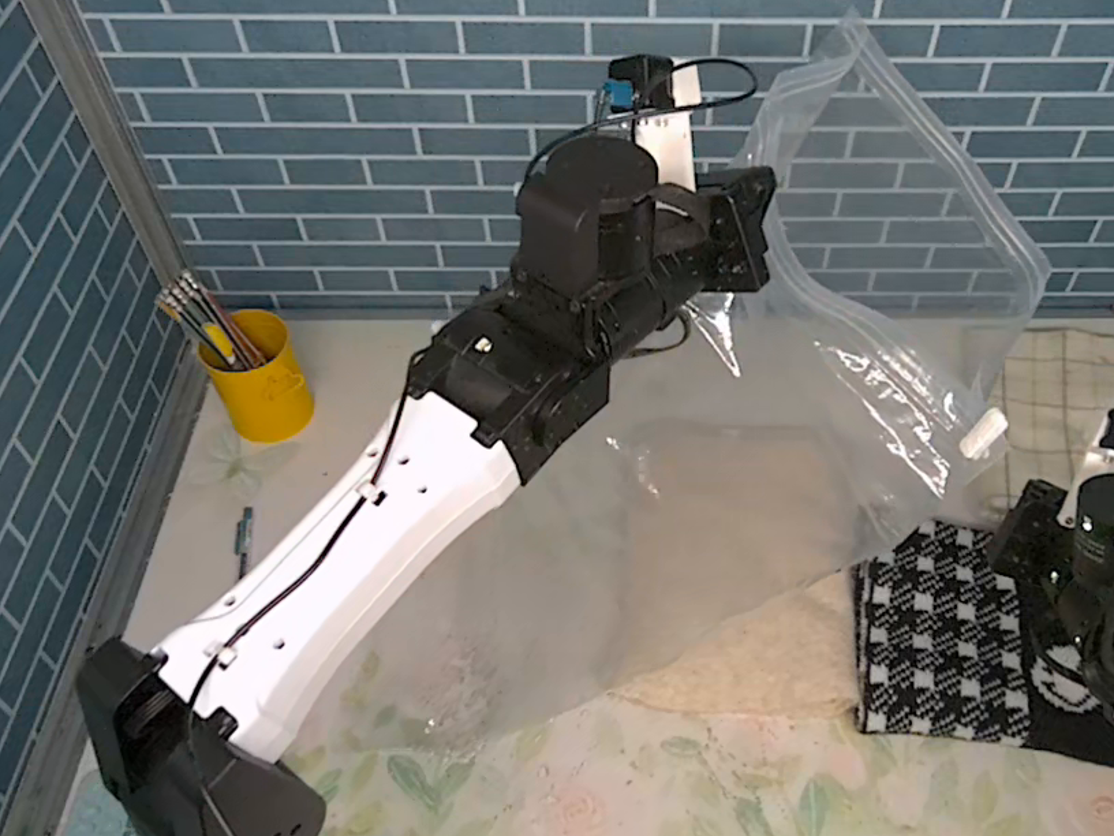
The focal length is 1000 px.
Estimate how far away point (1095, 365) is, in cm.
112.6
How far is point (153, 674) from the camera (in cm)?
44.2
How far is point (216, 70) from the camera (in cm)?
100.8
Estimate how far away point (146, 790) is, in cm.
47.4
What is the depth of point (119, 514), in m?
1.098
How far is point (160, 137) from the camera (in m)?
1.070
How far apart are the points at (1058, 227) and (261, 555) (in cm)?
95.7
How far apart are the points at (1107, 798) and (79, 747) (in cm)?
90.8
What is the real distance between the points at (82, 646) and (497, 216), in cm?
62.2
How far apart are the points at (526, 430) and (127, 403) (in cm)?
79.4
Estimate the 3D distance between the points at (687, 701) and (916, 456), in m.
0.387
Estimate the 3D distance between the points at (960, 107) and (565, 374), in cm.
71.9
